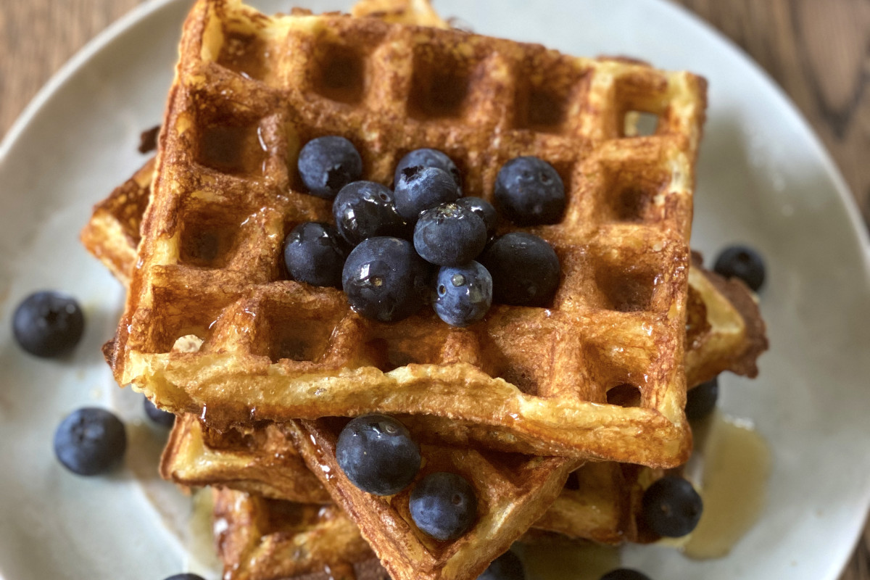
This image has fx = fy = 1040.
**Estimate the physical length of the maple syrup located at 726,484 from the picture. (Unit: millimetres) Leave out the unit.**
36

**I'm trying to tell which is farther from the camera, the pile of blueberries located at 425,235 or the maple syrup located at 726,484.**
maple syrup

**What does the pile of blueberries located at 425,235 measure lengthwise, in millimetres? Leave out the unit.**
50

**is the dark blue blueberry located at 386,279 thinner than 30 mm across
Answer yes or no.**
yes

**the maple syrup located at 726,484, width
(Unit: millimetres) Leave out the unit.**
20

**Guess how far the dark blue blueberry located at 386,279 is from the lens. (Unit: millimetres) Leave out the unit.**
196

